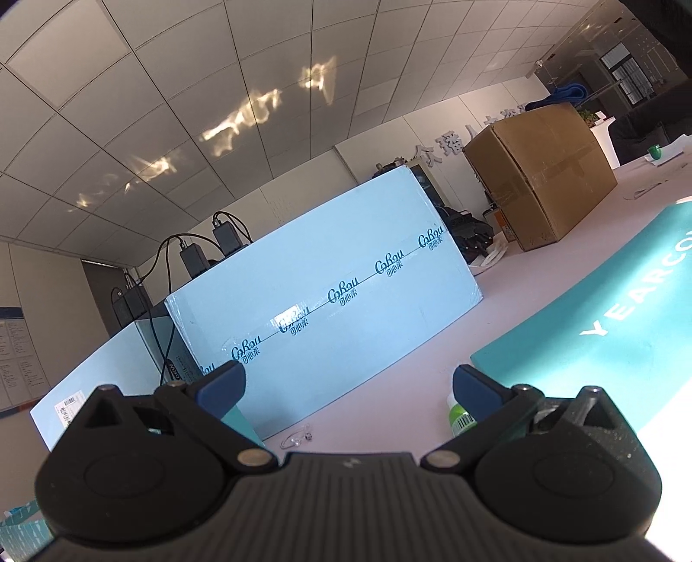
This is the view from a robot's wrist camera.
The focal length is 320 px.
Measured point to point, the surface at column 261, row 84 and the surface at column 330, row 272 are 244.1 cm apart.
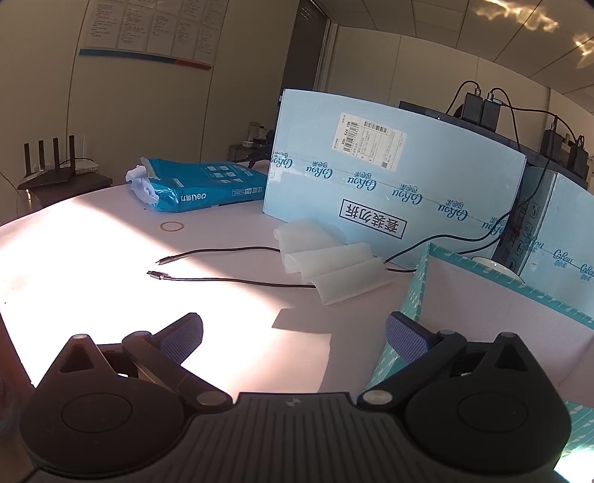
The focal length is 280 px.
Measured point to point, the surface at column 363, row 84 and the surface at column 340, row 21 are 109.4 cm apart.
